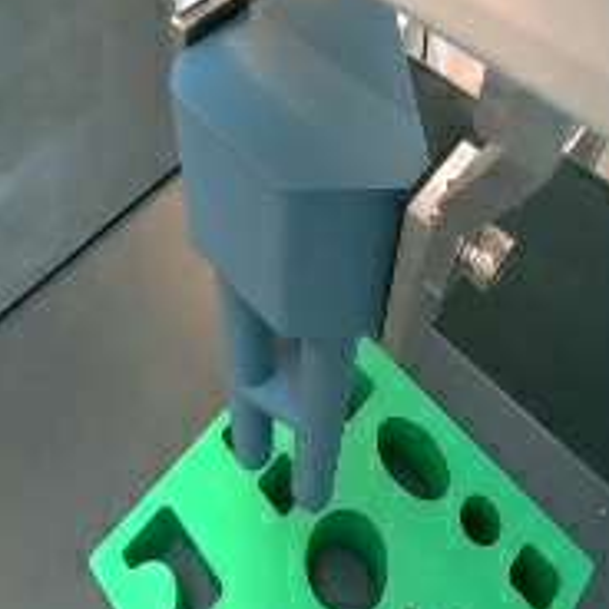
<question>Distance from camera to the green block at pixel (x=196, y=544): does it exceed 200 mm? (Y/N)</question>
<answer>Y</answer>
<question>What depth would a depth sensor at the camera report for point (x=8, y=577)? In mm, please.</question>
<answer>368 mm</answer>
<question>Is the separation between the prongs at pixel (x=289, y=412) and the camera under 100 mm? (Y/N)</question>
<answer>N</answer>
